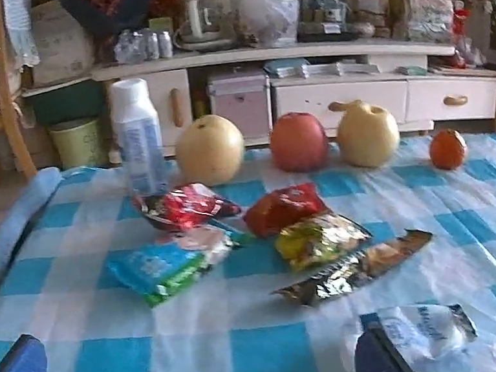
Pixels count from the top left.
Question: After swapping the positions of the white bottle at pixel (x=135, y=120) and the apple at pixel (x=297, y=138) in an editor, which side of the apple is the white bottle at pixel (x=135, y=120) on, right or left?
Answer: right

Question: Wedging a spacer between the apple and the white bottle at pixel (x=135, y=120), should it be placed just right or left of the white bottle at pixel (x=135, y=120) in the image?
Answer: right

